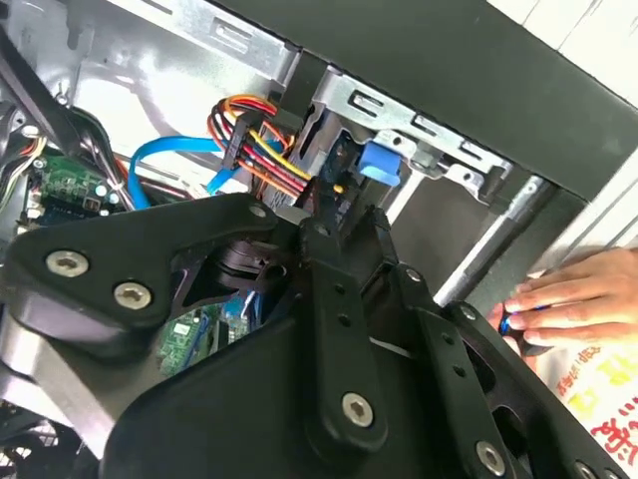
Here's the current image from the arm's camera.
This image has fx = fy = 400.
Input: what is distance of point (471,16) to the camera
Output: Approx. 11.8cm
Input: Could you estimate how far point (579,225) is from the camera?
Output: Approx. 39.4cm
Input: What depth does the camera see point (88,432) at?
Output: Approx. 6.3cm
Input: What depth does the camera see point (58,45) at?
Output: Approx. 20.2cm
